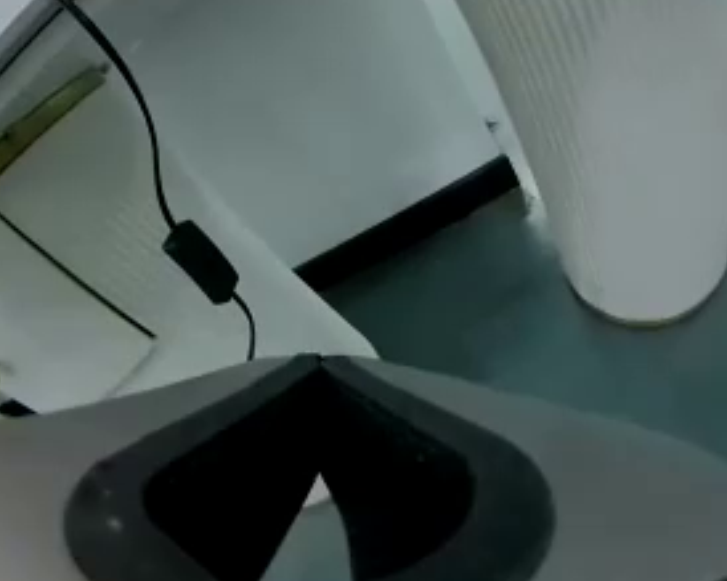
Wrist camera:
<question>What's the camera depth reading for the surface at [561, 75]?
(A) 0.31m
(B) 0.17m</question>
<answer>A</answer>
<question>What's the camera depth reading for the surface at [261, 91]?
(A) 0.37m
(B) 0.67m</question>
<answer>B</answer>
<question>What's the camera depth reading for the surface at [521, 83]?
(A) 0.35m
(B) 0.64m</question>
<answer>A</answer>
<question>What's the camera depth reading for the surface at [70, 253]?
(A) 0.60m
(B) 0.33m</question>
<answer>B</answer>
